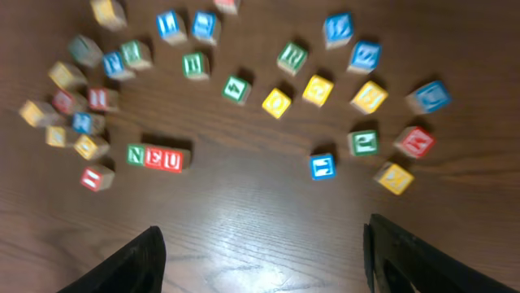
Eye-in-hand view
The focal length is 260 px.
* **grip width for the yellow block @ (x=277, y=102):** 29 millimeters
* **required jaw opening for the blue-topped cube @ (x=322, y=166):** 31 millimeters
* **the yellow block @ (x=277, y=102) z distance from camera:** 359 millimeters
